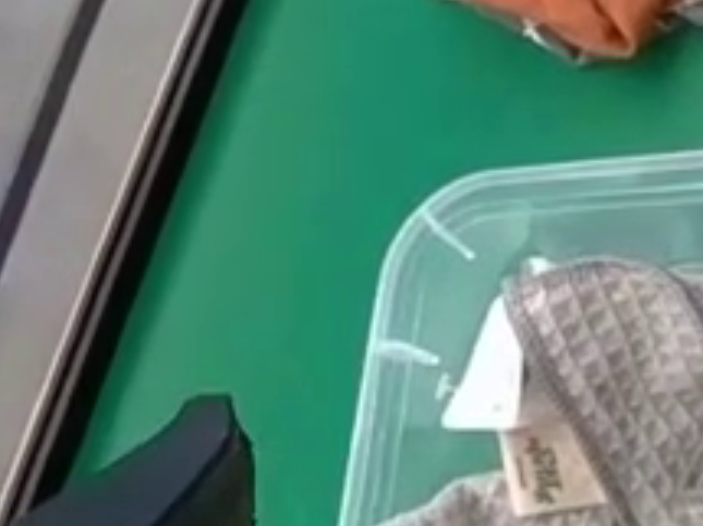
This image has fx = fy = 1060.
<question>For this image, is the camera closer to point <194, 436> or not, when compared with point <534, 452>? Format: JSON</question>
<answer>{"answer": true}</answer>
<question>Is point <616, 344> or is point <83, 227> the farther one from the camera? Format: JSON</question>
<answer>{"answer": "point <83, 227>"}</answer>
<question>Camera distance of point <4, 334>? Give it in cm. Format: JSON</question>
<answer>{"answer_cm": 196.5}</answer>
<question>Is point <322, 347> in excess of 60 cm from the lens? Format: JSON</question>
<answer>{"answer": false}</answer>
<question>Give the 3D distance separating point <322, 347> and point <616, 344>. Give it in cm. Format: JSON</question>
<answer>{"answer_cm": 23.0}</answer>
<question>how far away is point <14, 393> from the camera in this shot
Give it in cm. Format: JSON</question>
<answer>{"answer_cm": 189.8}</answer>
